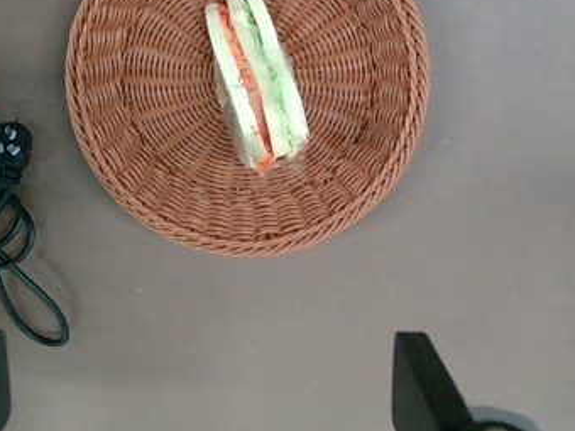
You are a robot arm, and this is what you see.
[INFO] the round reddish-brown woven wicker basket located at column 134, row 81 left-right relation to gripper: left
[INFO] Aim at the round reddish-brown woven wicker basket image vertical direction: up
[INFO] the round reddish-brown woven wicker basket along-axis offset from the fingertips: 42 cm
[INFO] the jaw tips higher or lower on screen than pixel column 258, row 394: higher
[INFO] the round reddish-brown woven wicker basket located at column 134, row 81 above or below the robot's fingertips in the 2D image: above
